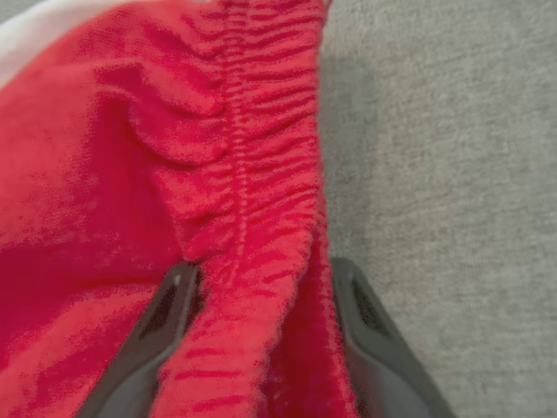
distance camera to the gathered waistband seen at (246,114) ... 9.8 centimeters
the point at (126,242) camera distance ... 10.3 centimeters
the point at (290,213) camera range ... 9.3 centimeters
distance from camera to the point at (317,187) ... 9.4 centimeters
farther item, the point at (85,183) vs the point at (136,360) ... The point at (85,183)
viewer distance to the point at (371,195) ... 10.1 centimeters
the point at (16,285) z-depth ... 10.2 centimeters
